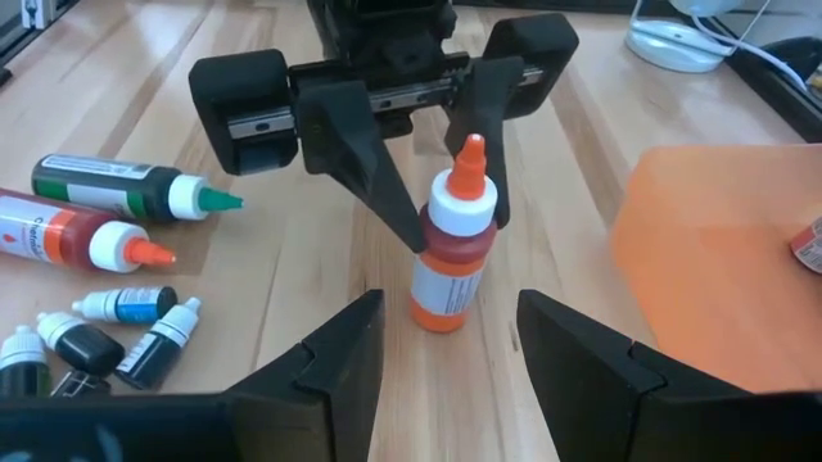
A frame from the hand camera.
How much does the wrist need to advance for the fingertips to be even with the bottle located at (448, 262)? Round it.
Answer:
Something like 3 inches.
